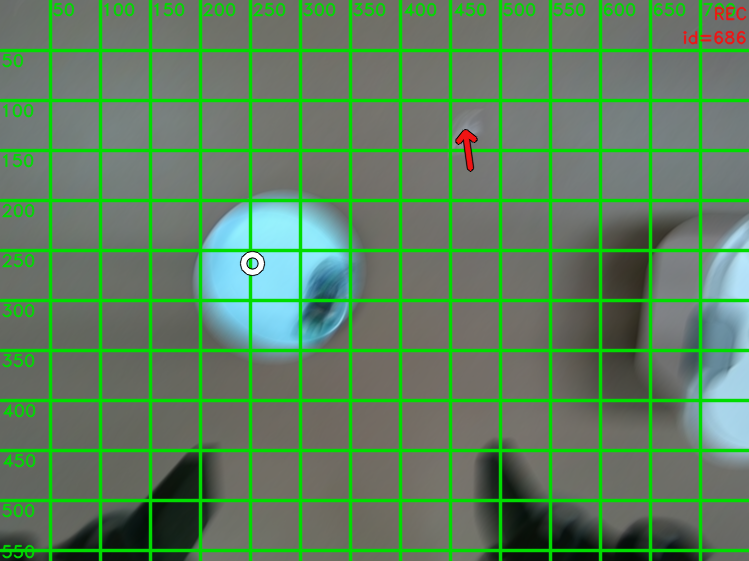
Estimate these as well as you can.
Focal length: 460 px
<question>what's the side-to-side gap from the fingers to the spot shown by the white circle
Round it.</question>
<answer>left by 6 in</answer>
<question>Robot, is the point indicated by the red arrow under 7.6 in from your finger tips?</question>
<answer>nope</answer>
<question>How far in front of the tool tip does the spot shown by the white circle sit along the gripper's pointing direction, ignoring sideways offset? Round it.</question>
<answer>15 in</answer>
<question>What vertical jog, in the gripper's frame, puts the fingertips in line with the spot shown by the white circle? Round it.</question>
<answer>up by 2 in</answer>
